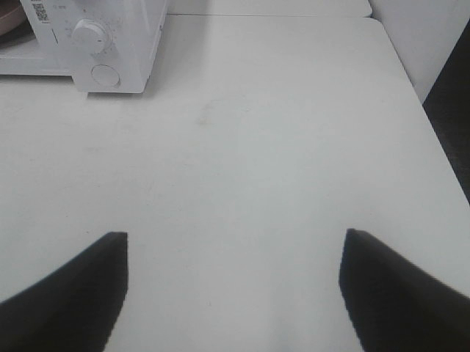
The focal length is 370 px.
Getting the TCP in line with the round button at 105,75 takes 16 centimetres left and 1 centimetre up.
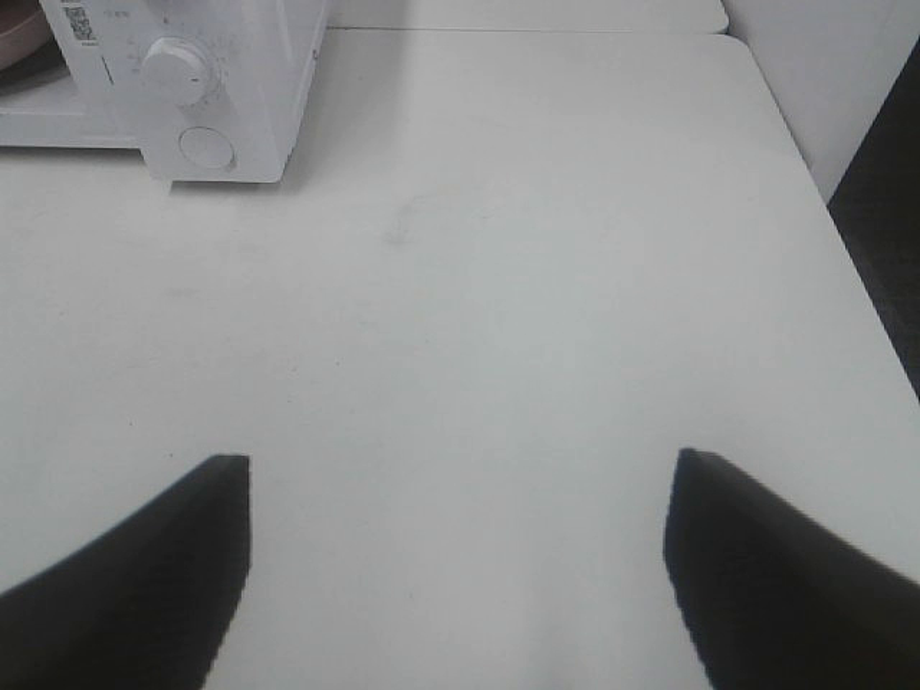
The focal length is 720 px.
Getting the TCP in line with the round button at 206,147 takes 16 centimetres left and 1 centimetre up.
